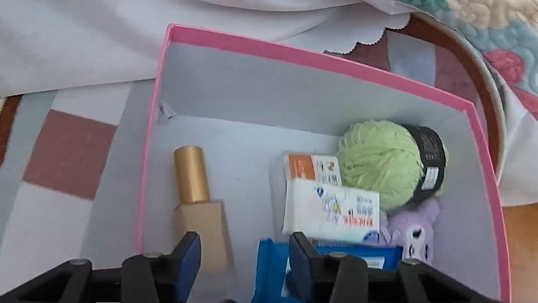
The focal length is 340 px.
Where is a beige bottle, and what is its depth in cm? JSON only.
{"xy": [201, 216], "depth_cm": 23.2}
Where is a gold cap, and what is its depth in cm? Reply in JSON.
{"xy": [191, 177], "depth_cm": 24.6}
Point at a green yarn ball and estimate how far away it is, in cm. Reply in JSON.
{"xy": [377, 154], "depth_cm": 26.0}
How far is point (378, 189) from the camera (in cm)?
25.6
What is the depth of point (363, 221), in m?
0.242
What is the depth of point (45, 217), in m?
0.226
